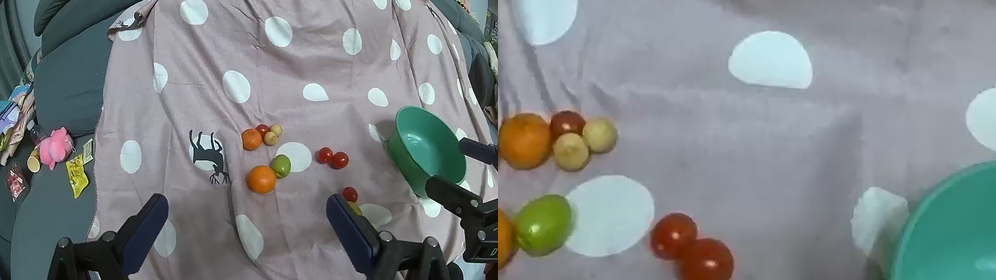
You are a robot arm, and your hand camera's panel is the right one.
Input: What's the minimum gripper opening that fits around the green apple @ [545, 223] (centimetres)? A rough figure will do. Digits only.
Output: 4
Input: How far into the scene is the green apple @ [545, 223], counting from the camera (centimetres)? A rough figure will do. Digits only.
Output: 34
